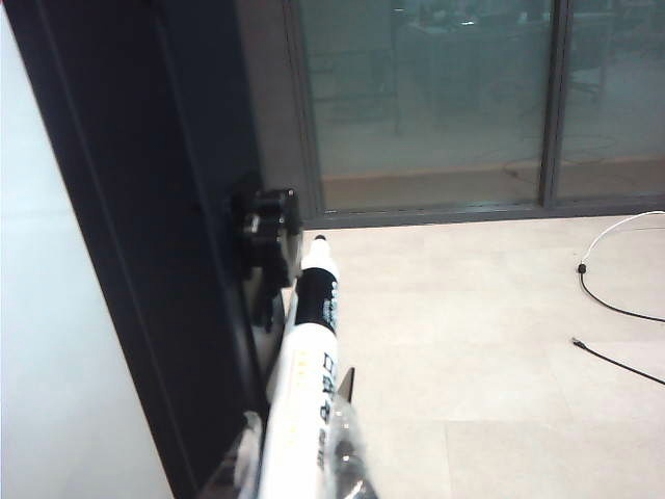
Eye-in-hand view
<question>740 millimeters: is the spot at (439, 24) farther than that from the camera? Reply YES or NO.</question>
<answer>YES</answer>
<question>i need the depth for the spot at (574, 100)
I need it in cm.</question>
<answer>187.4 centimeters</answer>
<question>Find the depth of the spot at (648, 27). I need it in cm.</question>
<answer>174.3 centimeters</answer>
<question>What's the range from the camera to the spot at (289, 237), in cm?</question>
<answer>10.2 centimeters</answer>
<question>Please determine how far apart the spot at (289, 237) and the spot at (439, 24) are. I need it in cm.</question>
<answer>193.7 centimeters</answer>
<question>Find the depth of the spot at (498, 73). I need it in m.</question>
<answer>1.857 meters</answer>
